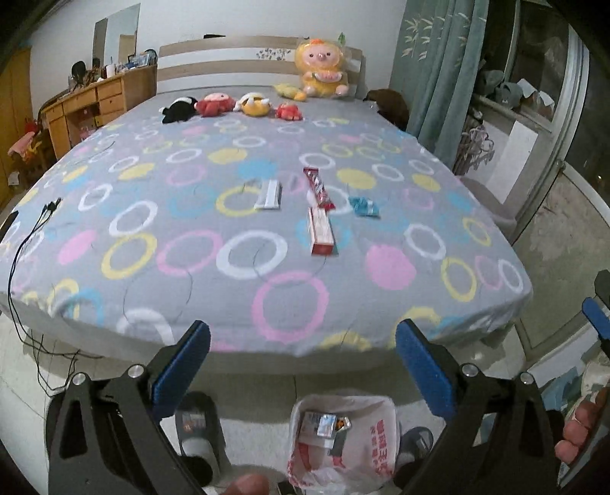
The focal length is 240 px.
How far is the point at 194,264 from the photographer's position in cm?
32.3

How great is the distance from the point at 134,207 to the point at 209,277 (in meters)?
0.272

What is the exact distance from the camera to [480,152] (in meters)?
1.001

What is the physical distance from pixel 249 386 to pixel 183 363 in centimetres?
63.5

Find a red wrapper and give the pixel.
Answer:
(318, 187)

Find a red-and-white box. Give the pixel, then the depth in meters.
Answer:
(322, 232), 0.374 meters

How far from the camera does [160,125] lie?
30.92 inches

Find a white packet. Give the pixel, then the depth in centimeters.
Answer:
(269, 195), 45.2 centimeters

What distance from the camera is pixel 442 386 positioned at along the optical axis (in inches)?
2.44

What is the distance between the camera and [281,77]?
152.2 cm

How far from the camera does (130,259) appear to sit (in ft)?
1.004

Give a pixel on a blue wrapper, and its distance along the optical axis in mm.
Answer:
(364, 208), 460 mm

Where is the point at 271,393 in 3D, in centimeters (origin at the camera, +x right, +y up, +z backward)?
(-9.3, -40.4, -59.9)

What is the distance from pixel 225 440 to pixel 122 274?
1.724 feet

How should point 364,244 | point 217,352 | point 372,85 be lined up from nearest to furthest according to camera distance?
point 217,352 < point 364,244 < point 372,85

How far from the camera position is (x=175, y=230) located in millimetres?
366

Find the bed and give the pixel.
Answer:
(267, 305)

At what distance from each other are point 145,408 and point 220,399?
66.2 centimetres

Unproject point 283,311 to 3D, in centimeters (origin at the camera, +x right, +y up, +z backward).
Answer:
(-2.5, -7.2, -29.8)

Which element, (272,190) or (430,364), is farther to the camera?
(272,190)

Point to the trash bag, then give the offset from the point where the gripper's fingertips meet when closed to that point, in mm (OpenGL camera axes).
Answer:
[343, 438], offset (113, -473, -368)

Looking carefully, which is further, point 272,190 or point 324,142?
point 324,142

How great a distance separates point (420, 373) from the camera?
7.9 cm
